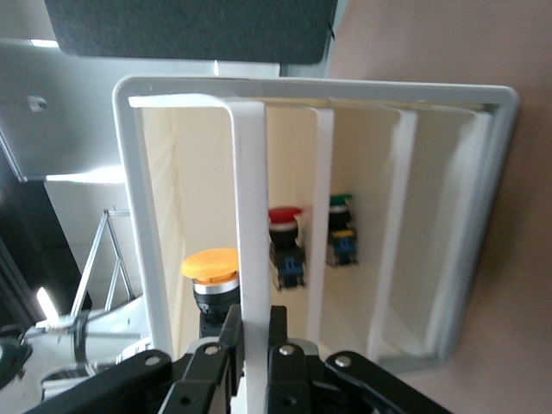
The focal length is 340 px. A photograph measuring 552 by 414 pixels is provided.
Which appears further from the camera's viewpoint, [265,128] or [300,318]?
[300,318]

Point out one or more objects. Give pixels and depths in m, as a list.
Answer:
- white handle bar (250,208): 0.130 m
- red-capped button (285,220): 0.316 m
- green-capped button (340,208): 0.360 m

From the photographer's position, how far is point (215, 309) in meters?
0.183

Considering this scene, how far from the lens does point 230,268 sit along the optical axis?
0.616 ft

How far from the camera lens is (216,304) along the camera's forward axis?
0.600 feet

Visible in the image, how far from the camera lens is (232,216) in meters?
0.349

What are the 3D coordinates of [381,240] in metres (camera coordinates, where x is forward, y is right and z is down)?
(0.298, 0.092, 0.026)

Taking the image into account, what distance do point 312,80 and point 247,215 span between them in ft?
0.421

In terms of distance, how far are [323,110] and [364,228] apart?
14.9 cm

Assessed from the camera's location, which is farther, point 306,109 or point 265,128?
point 306,109

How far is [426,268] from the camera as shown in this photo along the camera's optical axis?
0.339 metres

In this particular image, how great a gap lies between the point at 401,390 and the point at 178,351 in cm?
23.9

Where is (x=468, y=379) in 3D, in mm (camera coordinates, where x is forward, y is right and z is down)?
(321, 184, 164)

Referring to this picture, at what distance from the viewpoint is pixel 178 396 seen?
0.089 meters

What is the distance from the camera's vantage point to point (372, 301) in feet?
1.044

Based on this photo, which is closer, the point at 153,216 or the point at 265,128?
the point at 265,128

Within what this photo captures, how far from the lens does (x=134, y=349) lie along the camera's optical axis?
1.933 ft

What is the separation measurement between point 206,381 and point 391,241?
0.732ft
